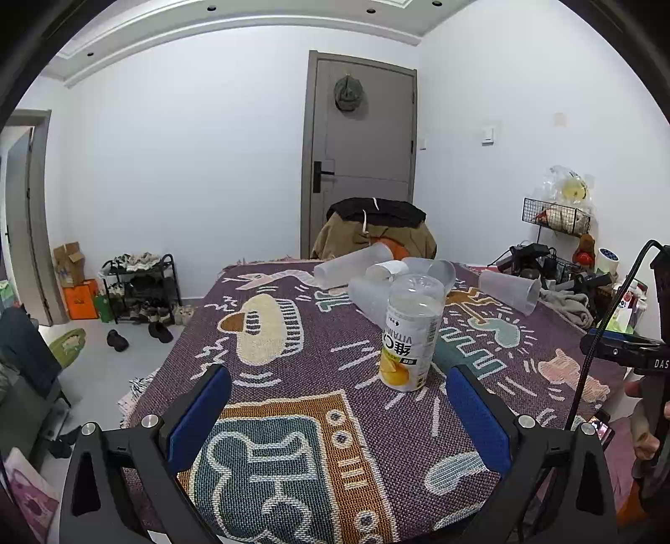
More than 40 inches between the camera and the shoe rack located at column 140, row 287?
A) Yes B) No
A
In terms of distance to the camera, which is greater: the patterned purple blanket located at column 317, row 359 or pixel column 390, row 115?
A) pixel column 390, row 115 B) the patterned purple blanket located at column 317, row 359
A
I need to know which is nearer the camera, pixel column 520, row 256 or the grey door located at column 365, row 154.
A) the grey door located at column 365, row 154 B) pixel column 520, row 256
B
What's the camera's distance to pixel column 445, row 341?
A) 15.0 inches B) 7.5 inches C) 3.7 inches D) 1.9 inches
A
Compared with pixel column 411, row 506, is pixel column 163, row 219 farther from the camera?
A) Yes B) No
A
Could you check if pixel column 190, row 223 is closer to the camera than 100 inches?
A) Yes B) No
A
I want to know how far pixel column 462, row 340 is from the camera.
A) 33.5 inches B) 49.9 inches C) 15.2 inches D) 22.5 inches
C
